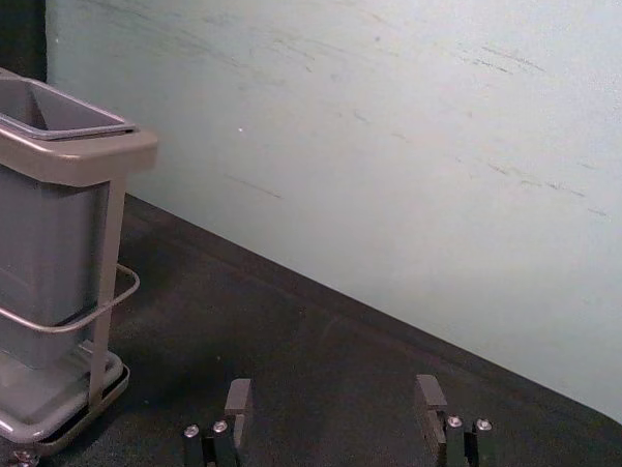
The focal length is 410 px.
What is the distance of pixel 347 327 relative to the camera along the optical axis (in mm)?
373

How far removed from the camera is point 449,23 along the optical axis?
1.890ft

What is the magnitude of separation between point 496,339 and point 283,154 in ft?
1.62

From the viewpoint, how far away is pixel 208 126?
740 millimetres

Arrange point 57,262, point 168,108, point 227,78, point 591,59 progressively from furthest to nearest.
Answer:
point 168,108 > point 227,78 > point 591,59 > point 57,262

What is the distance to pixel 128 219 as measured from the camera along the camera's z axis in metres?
0.42

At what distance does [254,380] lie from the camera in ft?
0.94

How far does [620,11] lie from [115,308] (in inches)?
26.32

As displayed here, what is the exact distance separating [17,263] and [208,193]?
0.63m

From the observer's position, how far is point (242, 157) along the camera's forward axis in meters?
0.74

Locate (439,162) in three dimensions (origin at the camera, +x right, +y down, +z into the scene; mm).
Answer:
(201, -112, 643)

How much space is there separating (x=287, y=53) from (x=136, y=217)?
385 mm

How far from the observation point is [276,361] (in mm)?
309

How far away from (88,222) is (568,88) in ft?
2.04

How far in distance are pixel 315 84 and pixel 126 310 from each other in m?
0.48

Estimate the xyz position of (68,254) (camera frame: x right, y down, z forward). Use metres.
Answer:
(-0.105, 0.009, 0.174)

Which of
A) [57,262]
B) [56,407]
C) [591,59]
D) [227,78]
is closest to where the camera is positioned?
[57,262]

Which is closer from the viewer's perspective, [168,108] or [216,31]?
[216,31]

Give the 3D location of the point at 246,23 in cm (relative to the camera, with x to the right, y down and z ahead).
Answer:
(-10.4, -34.0, 65.9)

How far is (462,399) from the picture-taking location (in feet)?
1.10

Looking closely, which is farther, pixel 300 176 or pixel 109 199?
pixel 300 176

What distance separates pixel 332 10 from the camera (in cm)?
61.6
